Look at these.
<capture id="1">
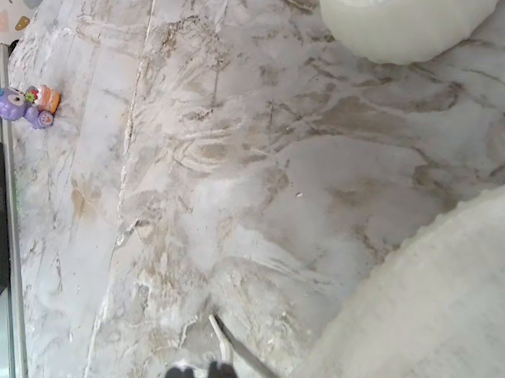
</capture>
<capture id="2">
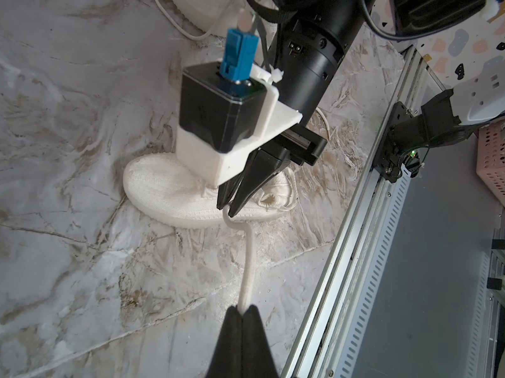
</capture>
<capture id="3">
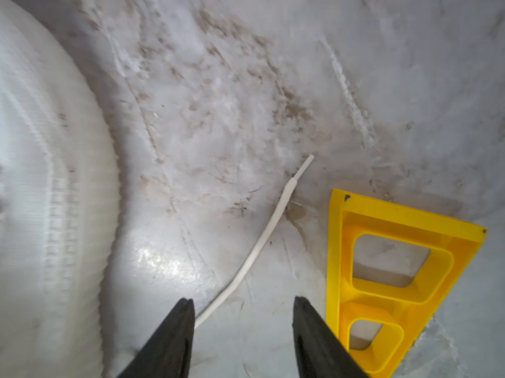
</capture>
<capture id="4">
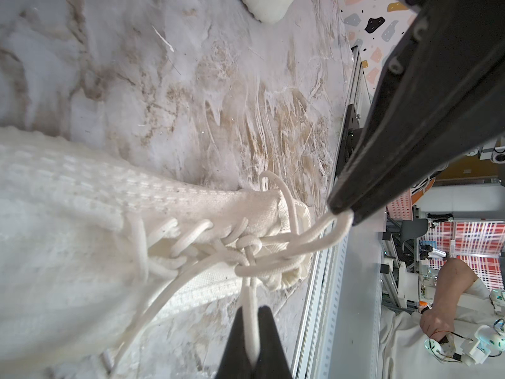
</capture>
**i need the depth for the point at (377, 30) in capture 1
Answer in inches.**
about 7.5 inches

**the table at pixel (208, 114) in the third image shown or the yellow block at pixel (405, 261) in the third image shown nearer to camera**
the table

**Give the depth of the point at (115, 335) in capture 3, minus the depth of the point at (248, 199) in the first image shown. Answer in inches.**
-4.3 inches

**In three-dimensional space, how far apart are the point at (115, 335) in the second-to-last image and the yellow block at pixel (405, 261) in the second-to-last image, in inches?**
about 8.3 inches

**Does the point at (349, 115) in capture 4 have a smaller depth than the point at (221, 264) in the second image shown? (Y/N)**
N

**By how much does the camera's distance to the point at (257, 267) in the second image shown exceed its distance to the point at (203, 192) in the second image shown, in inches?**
about 2.3 inches

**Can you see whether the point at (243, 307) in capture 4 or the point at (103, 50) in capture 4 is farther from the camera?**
the point at (103, 50) in capture 4

